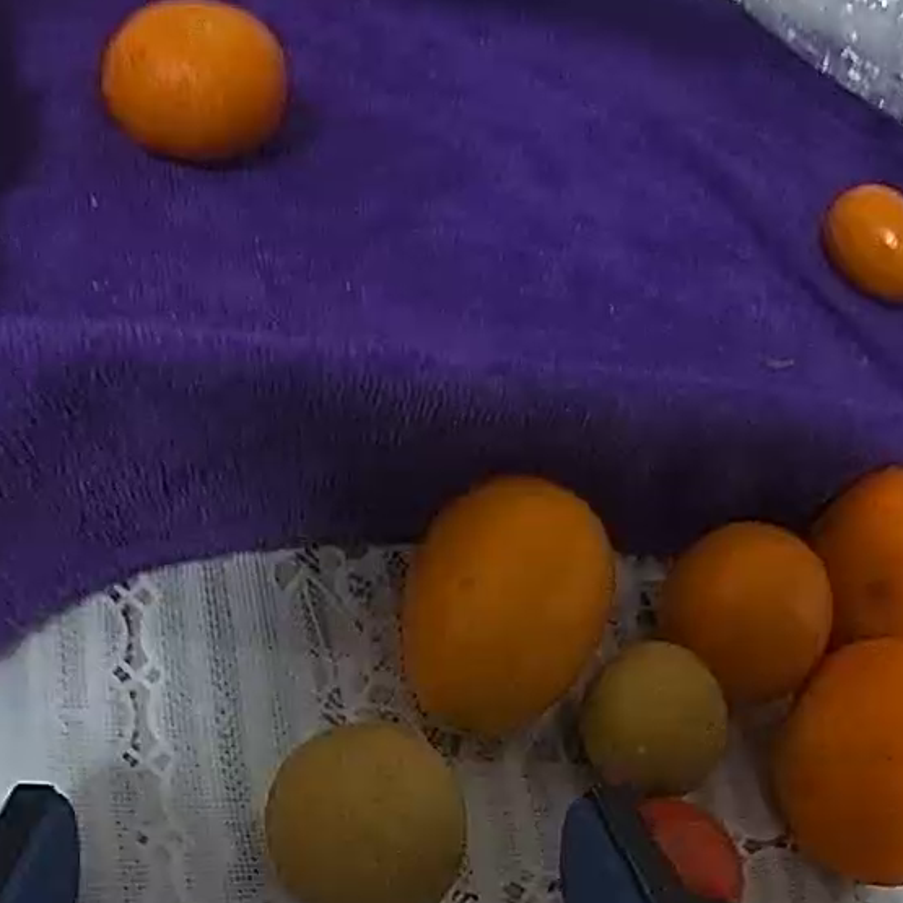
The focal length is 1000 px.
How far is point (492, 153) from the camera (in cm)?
24.3
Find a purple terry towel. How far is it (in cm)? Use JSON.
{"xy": [13, 365], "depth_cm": 12.4}
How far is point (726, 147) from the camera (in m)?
0.286
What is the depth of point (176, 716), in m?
0.144
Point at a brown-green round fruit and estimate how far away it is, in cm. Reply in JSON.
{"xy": [366, 827], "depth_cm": 11.9}
